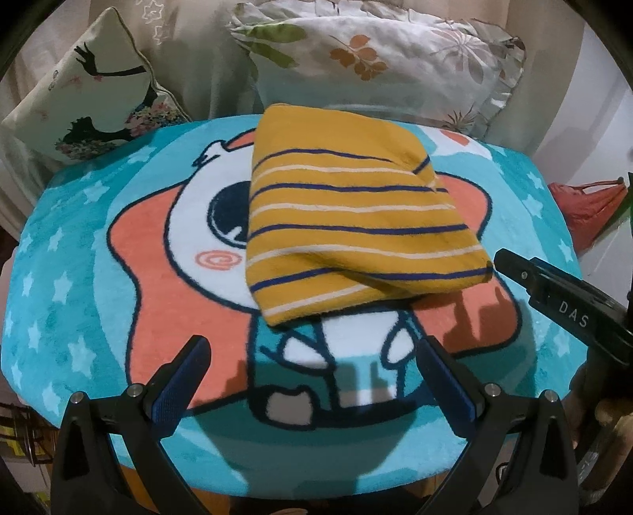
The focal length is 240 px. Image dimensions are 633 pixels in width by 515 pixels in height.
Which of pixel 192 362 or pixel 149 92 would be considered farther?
pixel 149 92

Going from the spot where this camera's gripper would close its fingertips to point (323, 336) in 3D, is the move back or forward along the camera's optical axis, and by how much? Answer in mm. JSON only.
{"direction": "forward", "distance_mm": 71}

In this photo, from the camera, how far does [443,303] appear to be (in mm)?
218

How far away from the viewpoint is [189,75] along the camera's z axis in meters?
0.285

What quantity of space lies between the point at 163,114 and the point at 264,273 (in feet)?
1.230

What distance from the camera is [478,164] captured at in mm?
311

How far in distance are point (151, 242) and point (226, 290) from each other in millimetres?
117

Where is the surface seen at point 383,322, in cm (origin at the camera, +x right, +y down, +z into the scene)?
(6.2, 5.1, 20.8)

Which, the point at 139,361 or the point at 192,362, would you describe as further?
the point at 139,361

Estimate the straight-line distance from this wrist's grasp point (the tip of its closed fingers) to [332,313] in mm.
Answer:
82

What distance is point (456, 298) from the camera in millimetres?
221

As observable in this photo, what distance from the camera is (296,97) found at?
32.4 centimetres

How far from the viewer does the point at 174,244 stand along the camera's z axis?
0.762ft

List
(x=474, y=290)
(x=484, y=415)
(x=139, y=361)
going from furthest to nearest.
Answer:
(x=474, y=290) → (x=139, y=361) → (x=484, y=415)

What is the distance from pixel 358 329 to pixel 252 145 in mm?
273

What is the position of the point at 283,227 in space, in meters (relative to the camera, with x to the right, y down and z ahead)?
(-0.022, -0.028, 0.181)

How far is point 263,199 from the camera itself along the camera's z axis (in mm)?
195

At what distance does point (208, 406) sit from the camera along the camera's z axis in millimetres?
168

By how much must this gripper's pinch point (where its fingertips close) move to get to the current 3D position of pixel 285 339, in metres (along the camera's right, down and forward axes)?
(-0.024, 0.029, 0.069)

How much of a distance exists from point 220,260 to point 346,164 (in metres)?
0.151

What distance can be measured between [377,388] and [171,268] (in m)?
0.227

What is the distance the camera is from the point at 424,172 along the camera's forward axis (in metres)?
0.219

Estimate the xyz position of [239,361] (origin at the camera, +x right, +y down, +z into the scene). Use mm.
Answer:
(-63, 82, 189)

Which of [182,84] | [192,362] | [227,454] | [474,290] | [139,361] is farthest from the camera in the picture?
[182,84]

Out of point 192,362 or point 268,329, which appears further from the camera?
point 268,329

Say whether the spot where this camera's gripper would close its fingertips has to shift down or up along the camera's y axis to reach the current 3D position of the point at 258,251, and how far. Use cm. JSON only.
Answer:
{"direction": "up", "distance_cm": 4.5}

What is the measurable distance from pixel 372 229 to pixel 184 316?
18.4 cm
